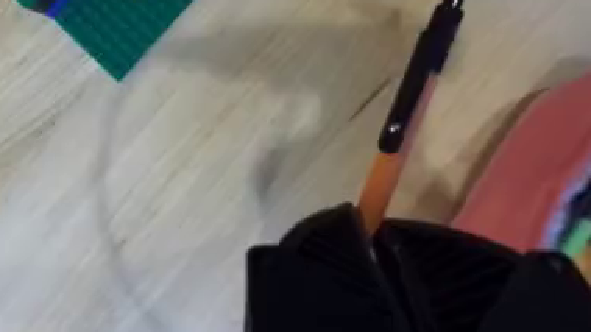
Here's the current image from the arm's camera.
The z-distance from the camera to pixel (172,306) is 347 mm.
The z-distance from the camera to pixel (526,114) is 323 mm.
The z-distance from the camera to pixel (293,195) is 344 mm.
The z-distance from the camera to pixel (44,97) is 341 mm.
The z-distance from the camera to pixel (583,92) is 277 mm.
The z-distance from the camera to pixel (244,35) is 340 mm.
